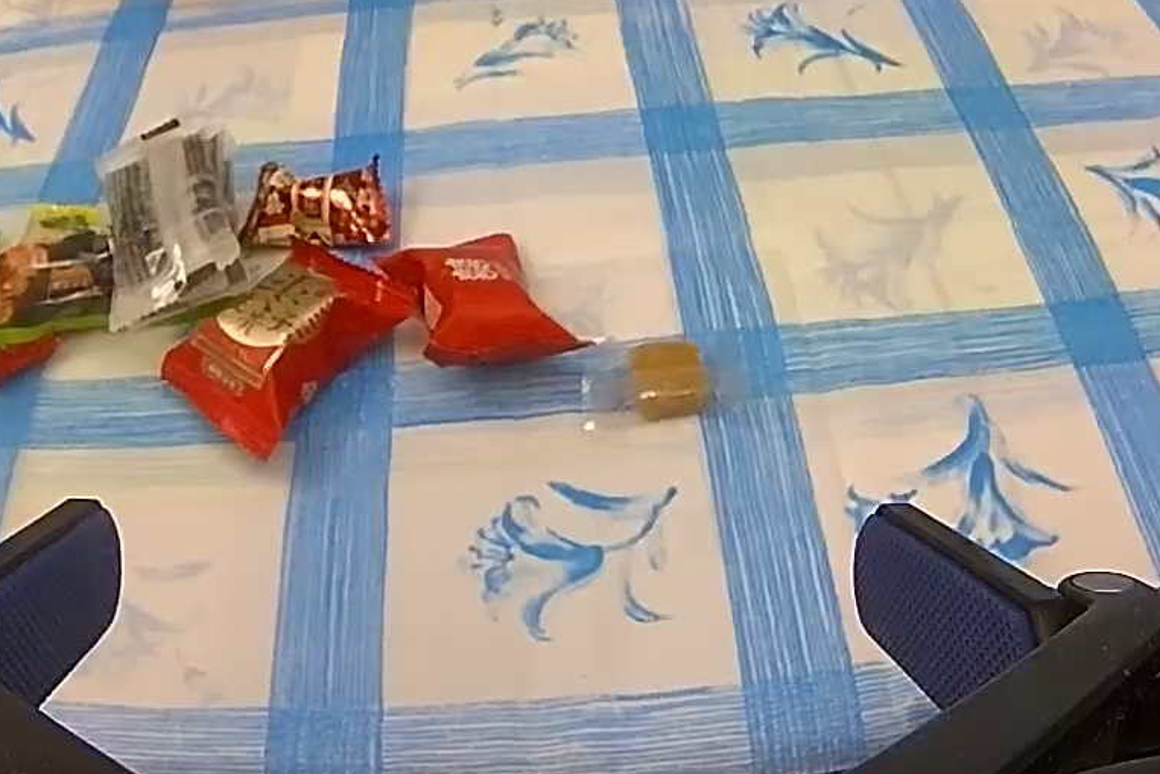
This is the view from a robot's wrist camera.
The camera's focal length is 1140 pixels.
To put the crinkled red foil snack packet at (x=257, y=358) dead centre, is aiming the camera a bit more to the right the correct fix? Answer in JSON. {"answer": "no"}
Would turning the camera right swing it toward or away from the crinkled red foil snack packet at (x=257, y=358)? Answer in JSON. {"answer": "away from"}
